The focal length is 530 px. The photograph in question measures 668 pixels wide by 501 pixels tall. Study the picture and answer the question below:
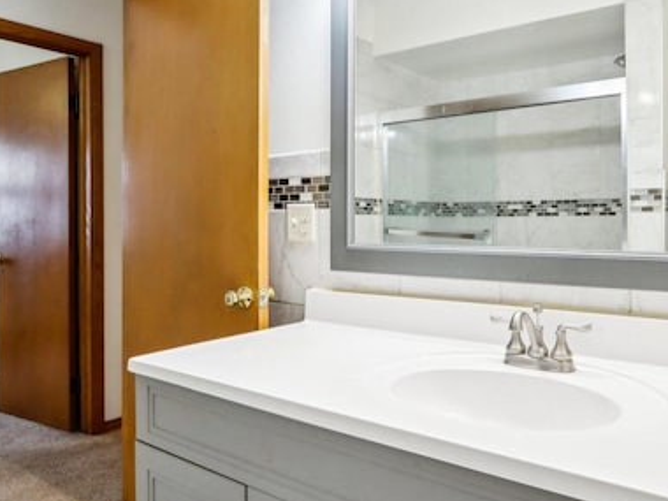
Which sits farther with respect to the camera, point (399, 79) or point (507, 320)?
point (399, 79)

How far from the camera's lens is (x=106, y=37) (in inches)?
113

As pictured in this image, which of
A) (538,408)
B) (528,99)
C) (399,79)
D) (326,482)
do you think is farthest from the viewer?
(399,79)

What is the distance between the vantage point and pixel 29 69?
313 centimetres

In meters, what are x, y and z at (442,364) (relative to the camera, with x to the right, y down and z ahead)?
(0.23, 0.23, 1.08)

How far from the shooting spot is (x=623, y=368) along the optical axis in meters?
0.95

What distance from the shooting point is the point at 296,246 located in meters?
1.67

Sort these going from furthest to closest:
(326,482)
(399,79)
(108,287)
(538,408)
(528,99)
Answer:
(108,287)
(399,79)
(528,99)
(538,408)
(326,482)

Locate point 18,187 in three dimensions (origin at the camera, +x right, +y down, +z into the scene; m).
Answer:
(-1.71, -0.36, 3.26)

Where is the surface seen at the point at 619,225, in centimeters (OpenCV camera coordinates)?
(61, -5, 105)

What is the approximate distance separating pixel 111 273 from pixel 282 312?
155 cm

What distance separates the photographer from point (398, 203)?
4.84ft

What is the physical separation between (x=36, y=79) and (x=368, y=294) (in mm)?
2553

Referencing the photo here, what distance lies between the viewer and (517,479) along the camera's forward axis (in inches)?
23.7

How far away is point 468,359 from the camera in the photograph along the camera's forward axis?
43.3 inches

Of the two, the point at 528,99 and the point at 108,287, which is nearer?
the point at 528,99

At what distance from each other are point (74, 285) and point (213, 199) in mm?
1631

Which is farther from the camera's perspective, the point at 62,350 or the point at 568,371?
the point at 62,350

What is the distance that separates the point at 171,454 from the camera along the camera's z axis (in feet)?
3.65

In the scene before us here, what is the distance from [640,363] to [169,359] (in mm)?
933

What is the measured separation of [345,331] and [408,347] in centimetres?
23

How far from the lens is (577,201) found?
112 centimetres

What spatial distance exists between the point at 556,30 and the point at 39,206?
2835mm
